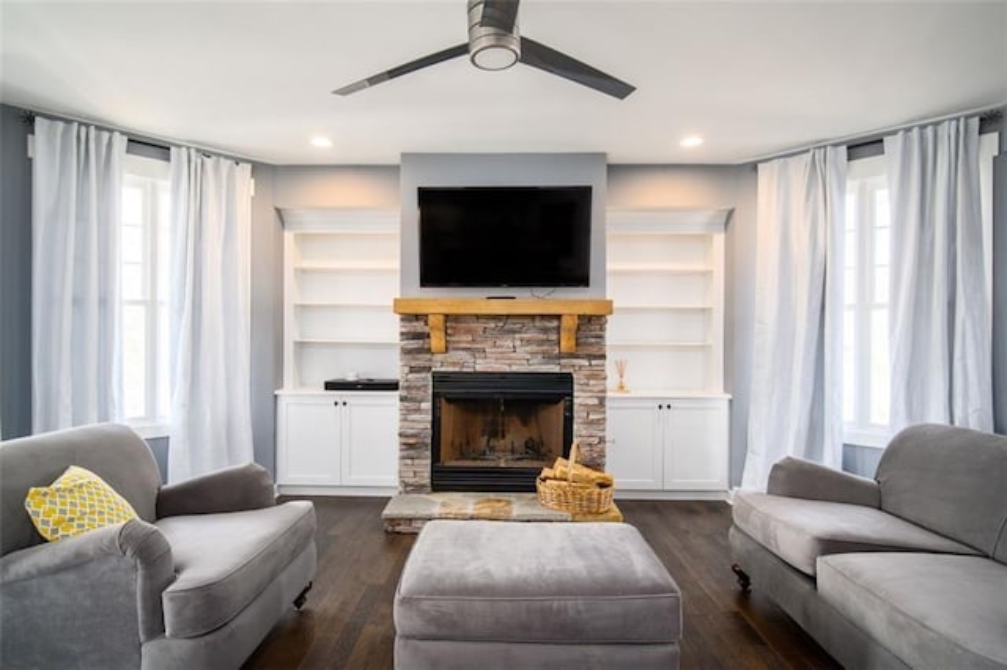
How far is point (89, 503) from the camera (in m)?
1.874
